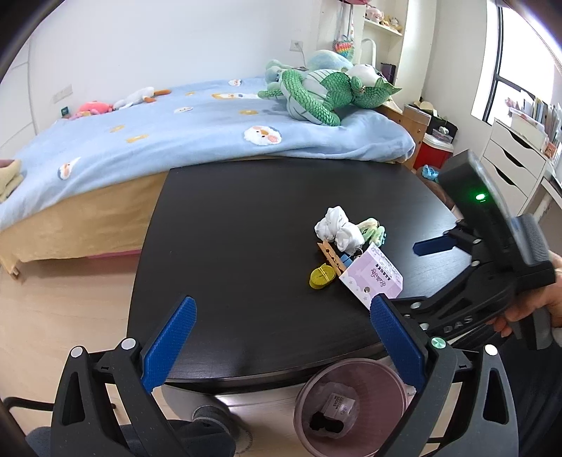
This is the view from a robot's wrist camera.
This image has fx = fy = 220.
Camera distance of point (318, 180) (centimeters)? 39.2 centimeters
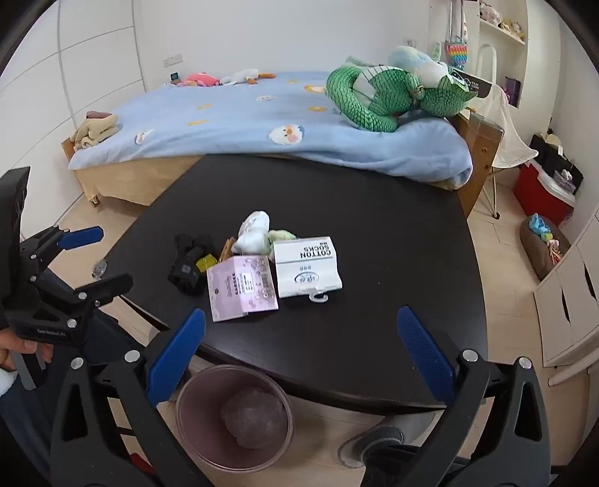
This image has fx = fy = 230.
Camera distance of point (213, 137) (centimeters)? 51.3 centimeters
